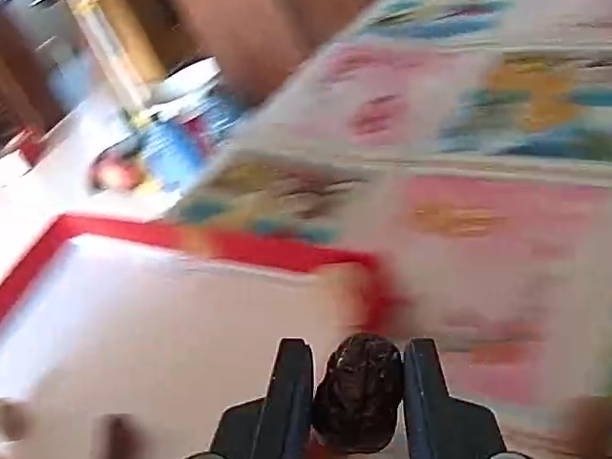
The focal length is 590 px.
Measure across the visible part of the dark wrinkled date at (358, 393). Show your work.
True size ~ 2.5 cm
Edges: (344, 452), (374, 335)
Size in pixels = sqrt((374 - 344)**2 + (452 - 335)**2) = 121 px
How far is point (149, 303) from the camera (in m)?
0.323
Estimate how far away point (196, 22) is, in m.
1.691
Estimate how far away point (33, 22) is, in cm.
343.8
